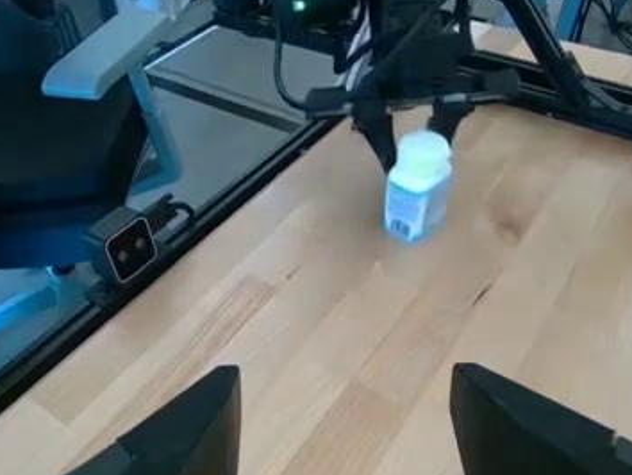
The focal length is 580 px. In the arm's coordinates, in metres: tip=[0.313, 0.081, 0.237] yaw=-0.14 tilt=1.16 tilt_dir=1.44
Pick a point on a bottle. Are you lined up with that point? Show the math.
Bottle: at (420, 175)
Where the gripper would land if lowered vertically: below the picture
Error right in the picture ~ 0.083 m
Error up in the picture ~ 0.339 m
Picture right, in the arm's axes = (cos(yaw), sin(yaw)) = (cos(-0.14), sin(-0.14)) = (0.990, -0.140)
Picture up, in the arm's axes = (-sin(yaw), cos(yaw)) = (0.140, 0.990)
Move = error right * picture right + error up * picture up = 0.083 * (0.990, -0.140) + 0.339 * (0.140, 0.990) = (0.130, 0.324) m
Goal = tip + move = (0.313, 0.081) + (0.130, 0.324) = (0.443, 0.405) m
Distance to move = sqrt(0.130**2 + 0.324**2) = 0.349 m
Lined up (within 0.02 m)? 0.349 >= 0.02, so no
